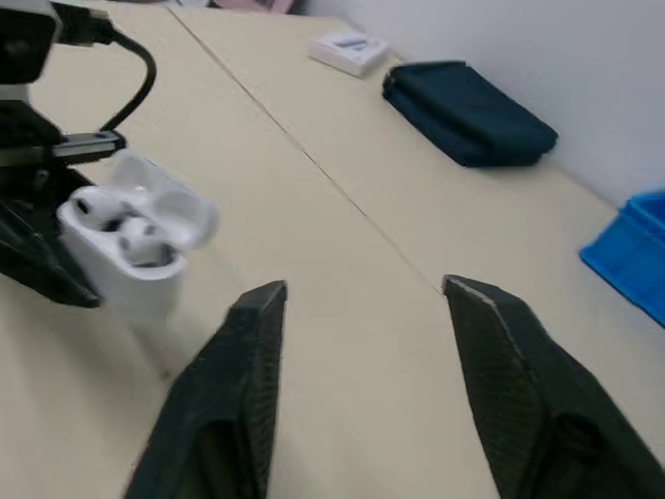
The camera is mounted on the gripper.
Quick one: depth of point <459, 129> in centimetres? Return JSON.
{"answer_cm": 55}
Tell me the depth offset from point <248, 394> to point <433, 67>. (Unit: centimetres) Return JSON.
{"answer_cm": 60}
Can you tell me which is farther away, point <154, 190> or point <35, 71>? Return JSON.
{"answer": "point <35, 71>"}
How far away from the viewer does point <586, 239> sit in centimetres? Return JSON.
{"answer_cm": 50}
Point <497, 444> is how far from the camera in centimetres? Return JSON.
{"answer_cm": 7}
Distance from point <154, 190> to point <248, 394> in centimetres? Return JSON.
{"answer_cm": 11}
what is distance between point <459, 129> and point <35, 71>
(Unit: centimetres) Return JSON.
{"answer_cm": 49}
